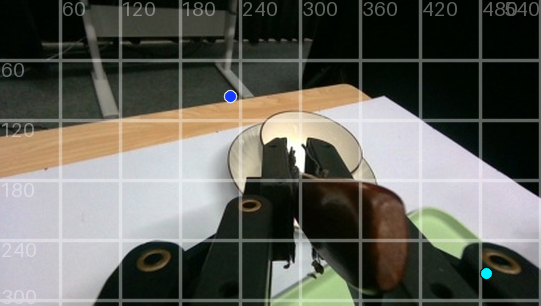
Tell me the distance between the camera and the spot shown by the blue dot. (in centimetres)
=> 168.6 centimeters
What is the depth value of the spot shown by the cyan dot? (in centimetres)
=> 5.4 centimeters
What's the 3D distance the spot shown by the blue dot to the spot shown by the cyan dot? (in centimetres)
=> 169.8 centimeters
